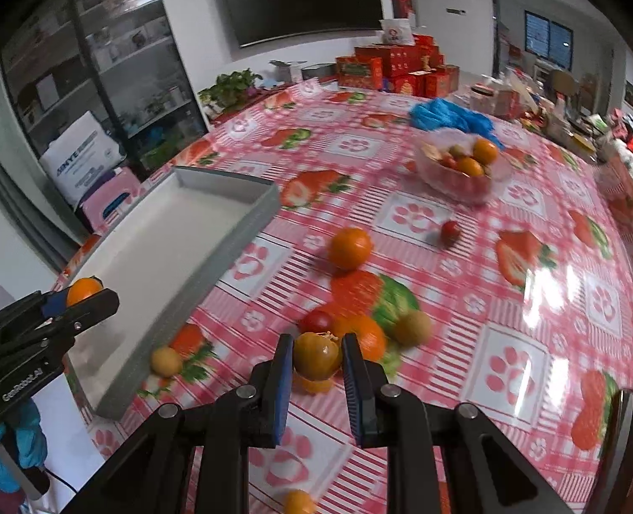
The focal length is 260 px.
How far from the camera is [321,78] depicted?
175.8 centimetres

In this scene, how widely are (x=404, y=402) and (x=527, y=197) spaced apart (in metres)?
0.342

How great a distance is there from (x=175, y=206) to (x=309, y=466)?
14.21 inches

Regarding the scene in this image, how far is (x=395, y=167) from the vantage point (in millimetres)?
317

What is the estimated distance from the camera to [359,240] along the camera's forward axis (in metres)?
0.206

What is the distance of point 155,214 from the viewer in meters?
0.337

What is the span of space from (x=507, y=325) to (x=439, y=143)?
0.238 metres

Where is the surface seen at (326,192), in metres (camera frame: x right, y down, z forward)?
(0.012, -0.076, 0.300)

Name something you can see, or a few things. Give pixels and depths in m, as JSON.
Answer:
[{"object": "table", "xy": [513, 309], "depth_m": 0.171}, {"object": "small fruit", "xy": [317, 355], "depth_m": 0.102}]

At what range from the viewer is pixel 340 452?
0.132 m

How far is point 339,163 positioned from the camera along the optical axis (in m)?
0.338

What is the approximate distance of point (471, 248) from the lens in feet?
0.719

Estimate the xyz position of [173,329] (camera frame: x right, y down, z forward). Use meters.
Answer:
(-0.130, 0.064, 0.202)

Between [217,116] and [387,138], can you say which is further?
[217,116]

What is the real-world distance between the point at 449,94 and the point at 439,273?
3.019m

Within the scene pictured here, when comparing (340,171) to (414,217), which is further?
(340,171)

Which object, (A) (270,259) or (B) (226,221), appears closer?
(A) (270,259)

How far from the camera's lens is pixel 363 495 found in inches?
4.30
